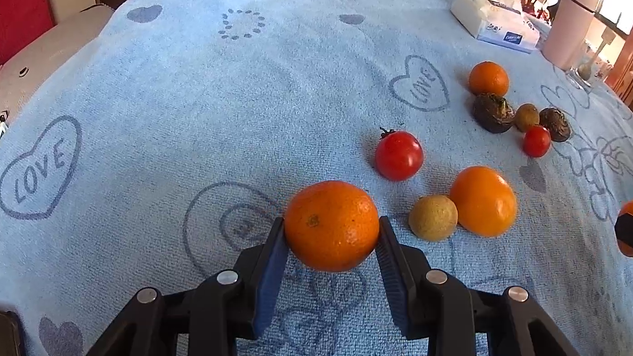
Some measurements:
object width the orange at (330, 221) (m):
0.036
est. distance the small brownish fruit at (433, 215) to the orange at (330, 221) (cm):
5.9
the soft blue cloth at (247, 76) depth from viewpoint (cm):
20.8
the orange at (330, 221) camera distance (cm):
9.7
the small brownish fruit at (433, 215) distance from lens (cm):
12.8
